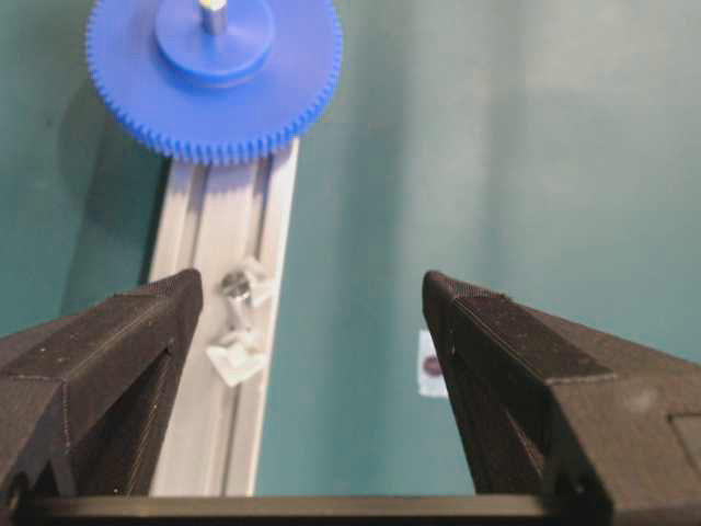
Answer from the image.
distance the spot at (543, 223) to the spot at (290, 332) (mm): 144
distance the spot at (358, 87) to the spot at (426, 25) (mm): 61
distance the spot at (391, 304) to the spot at (349, 192) (mm): 63
shallower of the spot at (426, 25) and the spot at (41, 146): spot at (41, 146)
closest between the spot at (290, 332) and the spot at (358, 87): spot at (290, 332)
range to the spot at (391, 304) (mm): 341
the spot at (349, 192) camera range (mm): 361
the spot at (543, 223) distance from lens (mm): 363
